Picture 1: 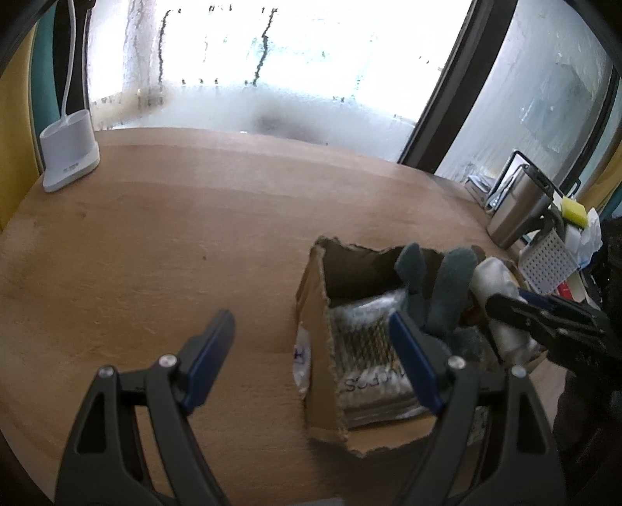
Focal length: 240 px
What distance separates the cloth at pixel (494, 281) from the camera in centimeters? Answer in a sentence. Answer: I'd estimate 14.3 centimeters.
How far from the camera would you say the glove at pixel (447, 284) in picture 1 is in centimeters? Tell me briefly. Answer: 16.2 centimeters, roughly.
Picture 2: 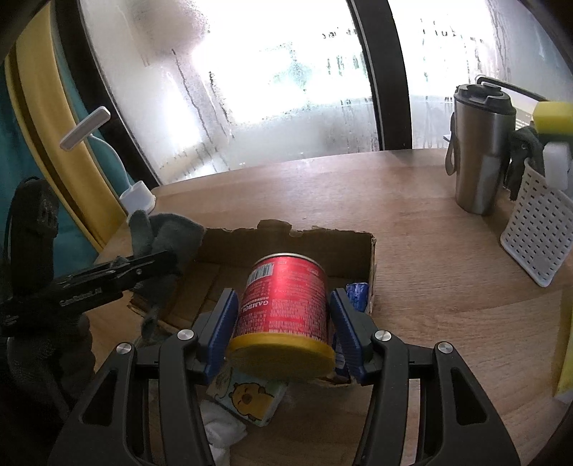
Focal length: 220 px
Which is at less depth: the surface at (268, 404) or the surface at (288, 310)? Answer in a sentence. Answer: It's the surface at (288, 310).
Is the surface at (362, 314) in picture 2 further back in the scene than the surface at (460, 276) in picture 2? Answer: No.
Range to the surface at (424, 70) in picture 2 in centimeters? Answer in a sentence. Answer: I'd say 27.4 centimeters.
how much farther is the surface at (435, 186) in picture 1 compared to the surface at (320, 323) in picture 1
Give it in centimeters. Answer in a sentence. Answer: My estimate is 31.4 centimeters.
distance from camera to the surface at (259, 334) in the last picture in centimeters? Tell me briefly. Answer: 9.0 centimeters.
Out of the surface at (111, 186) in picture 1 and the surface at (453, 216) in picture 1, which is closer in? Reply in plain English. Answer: The surface at (111, 186) in picture 1, by the look of it.
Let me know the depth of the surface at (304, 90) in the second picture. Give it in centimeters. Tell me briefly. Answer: Maybe 41.3 centimeters.
